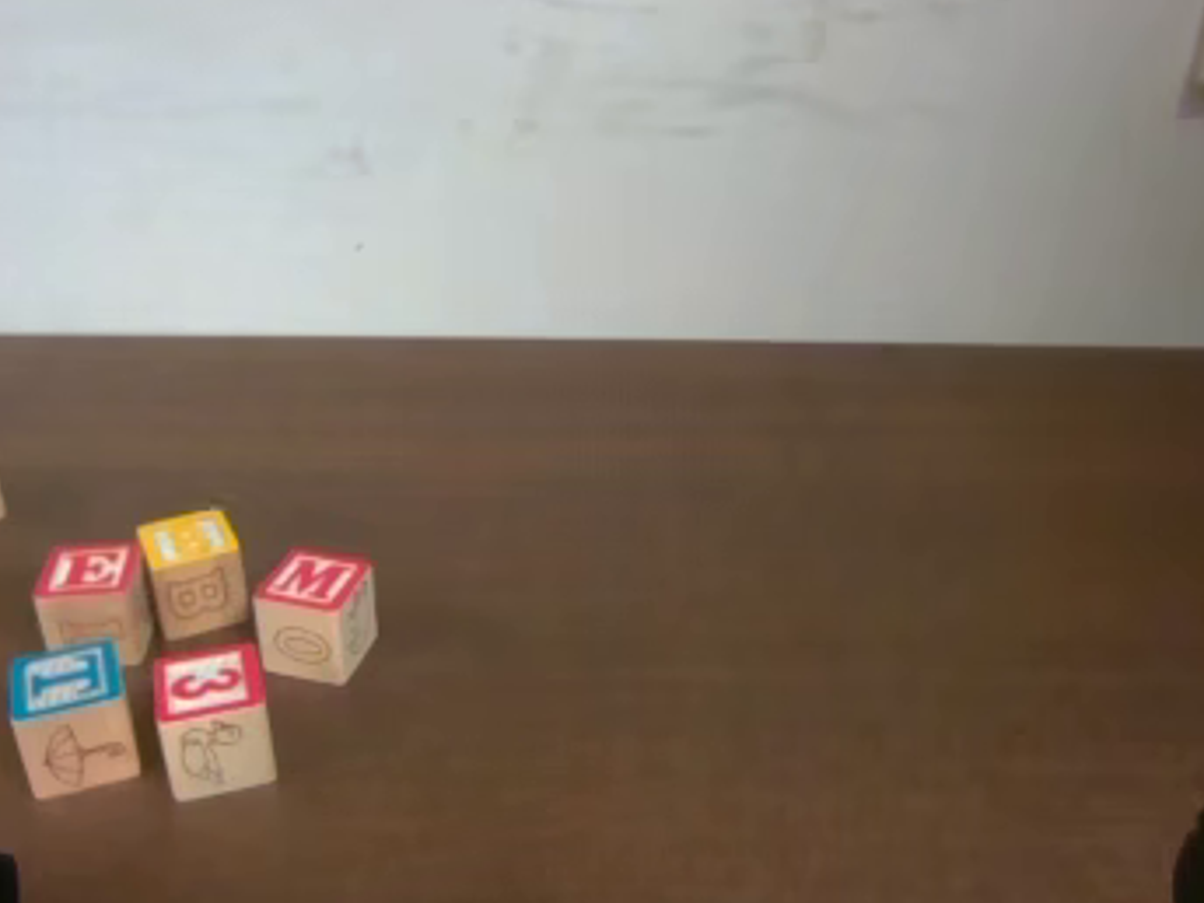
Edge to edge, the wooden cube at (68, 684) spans 3.0 cm.
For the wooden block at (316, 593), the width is 3.9 cm.
